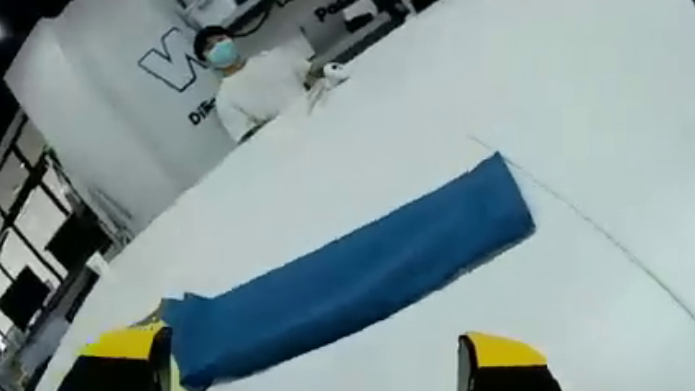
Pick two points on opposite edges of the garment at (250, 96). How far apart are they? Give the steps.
Real size ≈ 49.9 cm
Edges: (221, 120), (299, 58)
Size in the image = √((299 - 221)² + (120 - 58)²) = 100 px
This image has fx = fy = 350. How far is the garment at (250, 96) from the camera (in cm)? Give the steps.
Depth = focal length × real size / size in the image = 350 × 49.9 / 100 = 174.7 cm
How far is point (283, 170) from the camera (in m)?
0.589
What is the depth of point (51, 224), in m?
3.394
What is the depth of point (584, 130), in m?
0.188
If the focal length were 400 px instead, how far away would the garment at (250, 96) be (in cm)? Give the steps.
Depth = focal length × real size / size in the image = 400 × 49.9 / 100 = 199.6 cm
